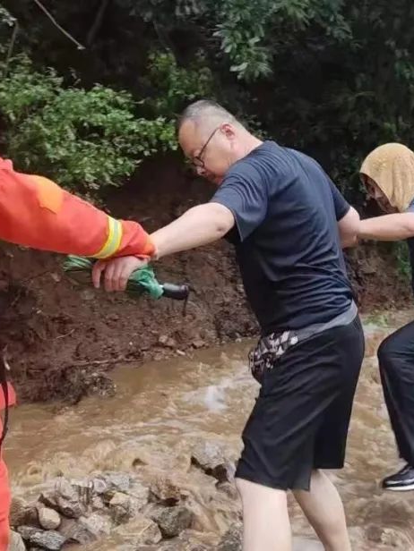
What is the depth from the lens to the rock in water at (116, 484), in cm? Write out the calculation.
Opposite edges: (102, 474), (133, 481)
Actual size across the line of sight ≈ 16.8 cm
Size in pixels = √((133 - 102)² + (481 - 474)²) = 32 px
Focal length ≈ 840 px
Depth = focal length · actual size / size in pixels = 840 · 16.8 / 32 = 441.0 cm
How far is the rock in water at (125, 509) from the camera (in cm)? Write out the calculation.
Opposite edges: (107, 504), (143, 504)
Actual size across the line of sight ≈ 18.3 cm
Size in pixels = 143 - 107 = 36 px
Depth = focal length · actual size / size in pixels = 840 · 18.3 / 36 = 427.0 cm
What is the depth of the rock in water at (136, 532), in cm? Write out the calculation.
Opposite edges: (116, 532), (161, 533)
Actual size across the line of sight ≈ 21.7 cm
Size in pixels = √((161 - 116)² + (533 - 532)²) = 45 px
Depth = focal length · actual size / size in pixels = 840 · 21.7 / 45 = 405.1 cm
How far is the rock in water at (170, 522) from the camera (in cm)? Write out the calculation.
Opposite edges: (158, 528), (191, 511)
Actual size across the line of sight ≈ 18.4 cm
Size in pixels = √((191 - 158)² + (528 - 511)²) = 37 px
Depth = focal length · actual size / size in pixels = 840 · 18.4 / 37 = 417.7 cm
